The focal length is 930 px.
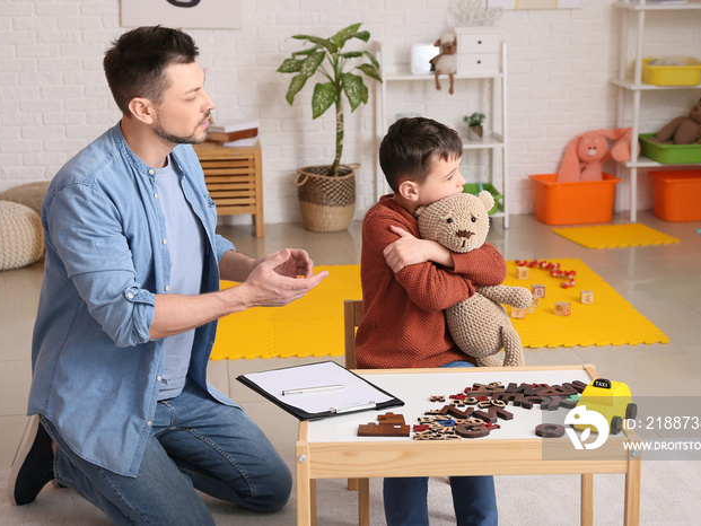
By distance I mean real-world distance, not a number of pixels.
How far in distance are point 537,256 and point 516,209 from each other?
0.98 metres

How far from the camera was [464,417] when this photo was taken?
5.23 feet

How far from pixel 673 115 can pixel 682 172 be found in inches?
13.0

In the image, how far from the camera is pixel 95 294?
1791 mm

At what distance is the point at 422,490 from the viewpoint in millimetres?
1968

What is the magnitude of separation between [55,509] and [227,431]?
0.48 metres

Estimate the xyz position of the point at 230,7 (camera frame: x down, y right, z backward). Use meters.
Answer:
(-1.34, -0.63, -4.88)

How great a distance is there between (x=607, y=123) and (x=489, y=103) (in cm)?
71

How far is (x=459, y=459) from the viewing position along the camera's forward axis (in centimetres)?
149

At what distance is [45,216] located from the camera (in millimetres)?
1948

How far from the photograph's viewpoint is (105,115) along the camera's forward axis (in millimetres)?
4980

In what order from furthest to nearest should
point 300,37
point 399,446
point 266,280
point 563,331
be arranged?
point 300,37, point 563,331, point 266,280, point 399,446

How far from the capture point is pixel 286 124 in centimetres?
510

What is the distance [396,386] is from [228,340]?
1.73 m

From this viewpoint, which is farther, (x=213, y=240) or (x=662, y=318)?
(x=662, y=318)

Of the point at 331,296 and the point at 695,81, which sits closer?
the point at 331,296

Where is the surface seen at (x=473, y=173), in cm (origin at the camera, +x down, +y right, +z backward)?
(-51, 70, -532)

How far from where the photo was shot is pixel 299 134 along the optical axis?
512 cm

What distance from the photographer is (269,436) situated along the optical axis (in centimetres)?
265

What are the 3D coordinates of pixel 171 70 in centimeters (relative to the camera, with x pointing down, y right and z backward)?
(-39, -37, -190)

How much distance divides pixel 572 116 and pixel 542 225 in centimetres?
67

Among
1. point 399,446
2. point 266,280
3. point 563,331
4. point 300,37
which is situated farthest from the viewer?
point 300,37
